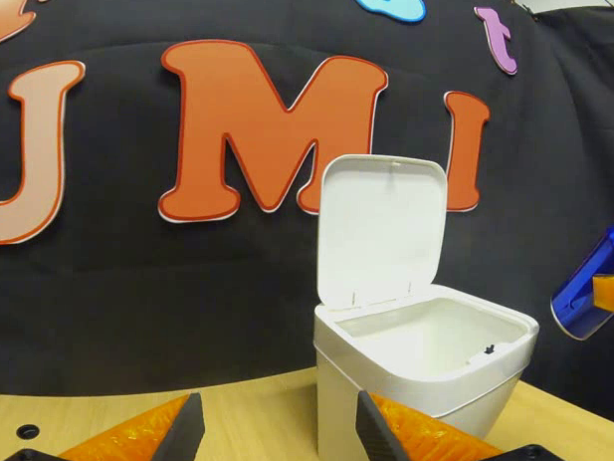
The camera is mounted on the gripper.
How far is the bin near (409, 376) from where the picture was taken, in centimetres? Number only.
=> 19.4
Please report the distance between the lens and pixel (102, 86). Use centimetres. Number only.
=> 34.2
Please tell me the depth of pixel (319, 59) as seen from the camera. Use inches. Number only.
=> 18.3
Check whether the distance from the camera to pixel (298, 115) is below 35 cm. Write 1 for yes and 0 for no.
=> 0
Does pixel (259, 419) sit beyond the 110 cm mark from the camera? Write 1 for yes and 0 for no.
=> 0
